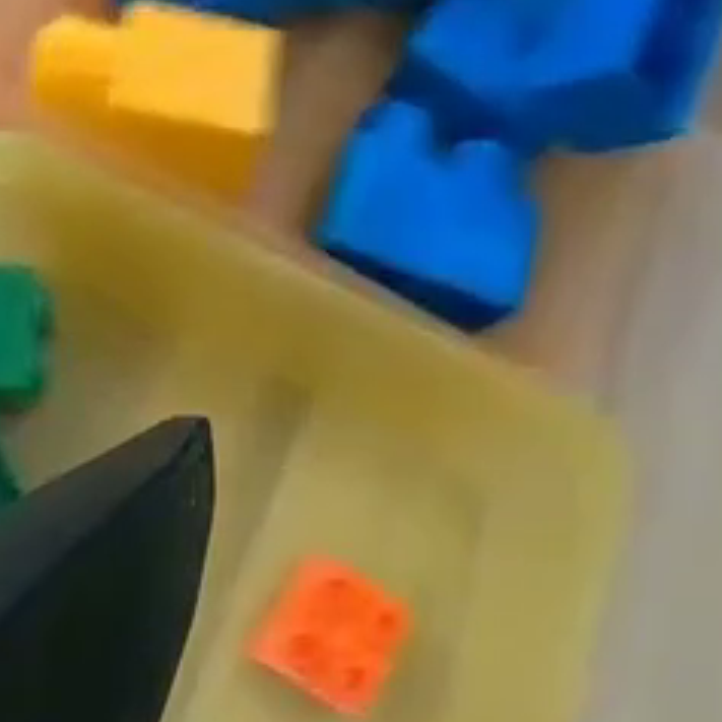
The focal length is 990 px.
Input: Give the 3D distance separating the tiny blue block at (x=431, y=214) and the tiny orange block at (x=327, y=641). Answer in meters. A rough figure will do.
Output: approx. 0.13 m
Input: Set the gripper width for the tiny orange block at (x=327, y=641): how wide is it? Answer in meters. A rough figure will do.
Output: approx. 0.04 m
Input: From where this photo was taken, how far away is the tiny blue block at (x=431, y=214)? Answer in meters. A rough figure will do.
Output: approx. 0.30 m
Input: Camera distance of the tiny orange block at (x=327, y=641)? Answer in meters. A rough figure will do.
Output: approx. 0.26 m
